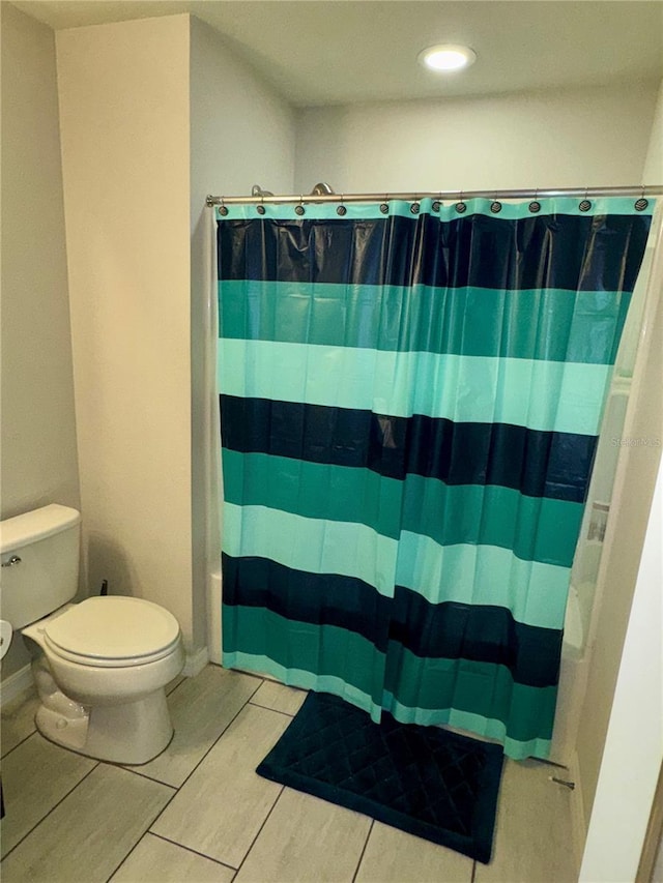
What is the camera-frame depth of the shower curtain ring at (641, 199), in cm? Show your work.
Edge pixels: (646, 186), (638, 212)
Actual size across the view: about 6.9 cm
Size in pixels = sqrt((646 - 638)^2 + (212 - 186)^2) = 27 px
Focal length: about 540 px
Depth = focal length * actual size / size in pixels = 540 * 6.9 / 27 = 138.0 cm
